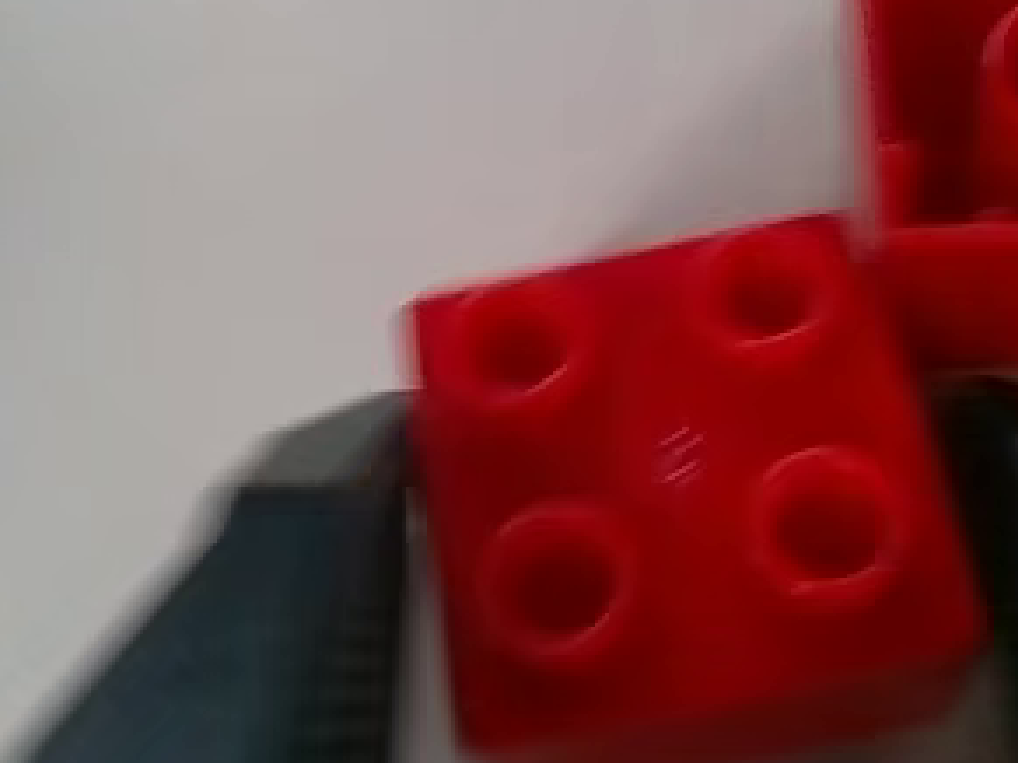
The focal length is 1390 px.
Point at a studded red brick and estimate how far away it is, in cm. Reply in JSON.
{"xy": [687, 491], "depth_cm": 8.5}
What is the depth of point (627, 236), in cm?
11.0
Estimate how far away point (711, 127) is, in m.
0.12
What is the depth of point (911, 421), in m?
0.09
